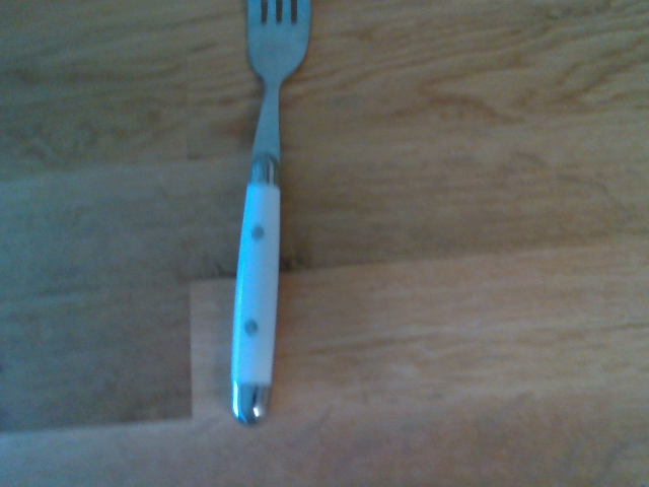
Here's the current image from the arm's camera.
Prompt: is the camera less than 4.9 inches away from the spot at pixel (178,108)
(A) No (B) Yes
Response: (A)

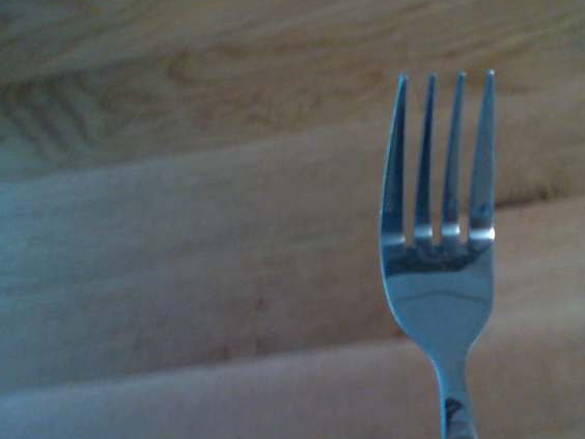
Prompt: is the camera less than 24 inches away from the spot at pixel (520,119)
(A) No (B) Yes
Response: (B)

